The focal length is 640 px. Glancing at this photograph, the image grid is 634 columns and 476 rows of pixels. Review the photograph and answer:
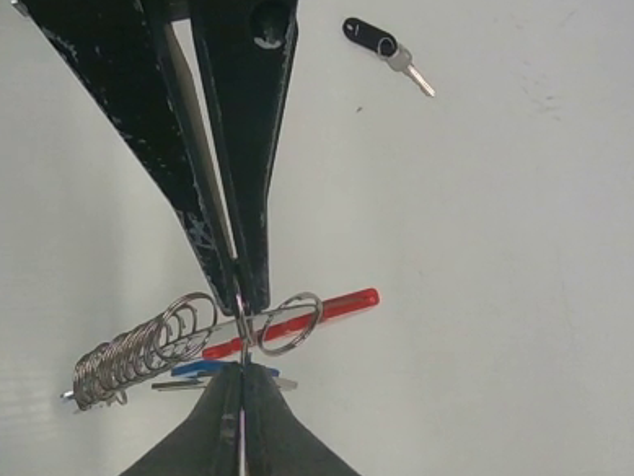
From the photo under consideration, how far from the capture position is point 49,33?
110 mm

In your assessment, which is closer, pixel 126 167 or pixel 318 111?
pixel 126 167

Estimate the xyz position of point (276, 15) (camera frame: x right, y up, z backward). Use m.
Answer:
(-0.008, 0.039, -0.118)

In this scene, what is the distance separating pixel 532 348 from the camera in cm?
51.5

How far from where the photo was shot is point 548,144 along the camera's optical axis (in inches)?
23.33

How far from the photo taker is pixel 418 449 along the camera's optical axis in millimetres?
442

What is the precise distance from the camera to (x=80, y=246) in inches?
14.94

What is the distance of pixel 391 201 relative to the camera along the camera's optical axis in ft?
1.631

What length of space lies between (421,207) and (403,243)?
0.118 ft

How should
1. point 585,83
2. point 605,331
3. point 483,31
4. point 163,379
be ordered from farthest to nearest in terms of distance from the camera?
point 585,83, point 483,31, point 605,331, point 163,379

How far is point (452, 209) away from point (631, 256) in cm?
19.2

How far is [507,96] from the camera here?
0.587 m

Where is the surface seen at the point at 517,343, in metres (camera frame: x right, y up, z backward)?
(0.156, -0.083, -0.510)

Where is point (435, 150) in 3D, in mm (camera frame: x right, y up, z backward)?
(93, 68, -532)

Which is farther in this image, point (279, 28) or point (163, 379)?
point (163, 379)

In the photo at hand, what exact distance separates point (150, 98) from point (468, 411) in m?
0.406

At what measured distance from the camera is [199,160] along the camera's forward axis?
0.138 m

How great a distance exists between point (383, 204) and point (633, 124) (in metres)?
0.307

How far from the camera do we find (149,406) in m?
0.367

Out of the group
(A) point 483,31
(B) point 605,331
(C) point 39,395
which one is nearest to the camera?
(C) point 39,395

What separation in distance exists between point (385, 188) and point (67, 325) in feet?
0.842

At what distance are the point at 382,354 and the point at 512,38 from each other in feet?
1.088

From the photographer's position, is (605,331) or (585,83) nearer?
(605,331)
